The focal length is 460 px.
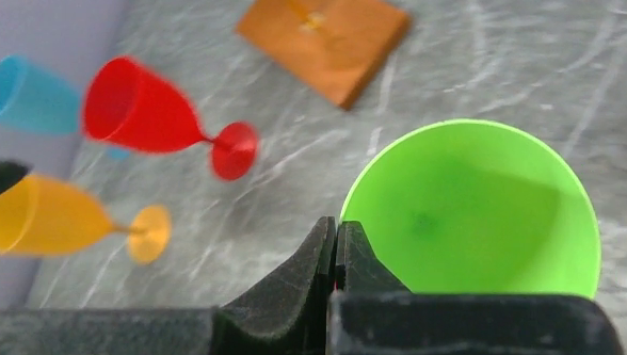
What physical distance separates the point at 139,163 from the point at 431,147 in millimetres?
583

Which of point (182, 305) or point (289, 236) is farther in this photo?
point (182, 305)

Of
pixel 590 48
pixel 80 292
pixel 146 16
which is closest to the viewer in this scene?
pixel 590 48

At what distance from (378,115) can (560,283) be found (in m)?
0.35

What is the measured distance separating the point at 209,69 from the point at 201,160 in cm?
13.0

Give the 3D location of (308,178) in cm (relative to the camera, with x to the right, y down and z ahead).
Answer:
(-0.4, 0.1, 50.4)

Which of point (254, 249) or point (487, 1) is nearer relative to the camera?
point (487, 1)

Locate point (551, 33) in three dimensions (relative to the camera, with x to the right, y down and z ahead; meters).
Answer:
(0.219, -0.133, 0.403)

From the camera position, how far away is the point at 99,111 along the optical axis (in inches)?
18.48

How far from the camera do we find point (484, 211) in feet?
0.54

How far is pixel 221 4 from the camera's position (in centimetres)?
66.6

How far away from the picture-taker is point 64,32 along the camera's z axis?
2.419 feet

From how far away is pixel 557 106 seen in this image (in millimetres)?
384

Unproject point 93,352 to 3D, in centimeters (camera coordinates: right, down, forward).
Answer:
(-1.5, 1.2, 3.3)

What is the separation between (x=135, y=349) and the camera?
0.03 metres

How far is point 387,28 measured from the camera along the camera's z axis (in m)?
0.48

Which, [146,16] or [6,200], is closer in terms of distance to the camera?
[6,200]

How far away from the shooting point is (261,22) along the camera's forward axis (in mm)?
580

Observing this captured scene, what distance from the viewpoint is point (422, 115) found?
1.479ft

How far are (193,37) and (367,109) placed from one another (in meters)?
0.32

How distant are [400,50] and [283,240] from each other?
0.780 ft

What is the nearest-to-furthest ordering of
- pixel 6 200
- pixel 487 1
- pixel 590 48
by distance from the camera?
pixel 590 48 < pixel 487 1 < pixel 6 200

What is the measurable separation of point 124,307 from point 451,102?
466mm
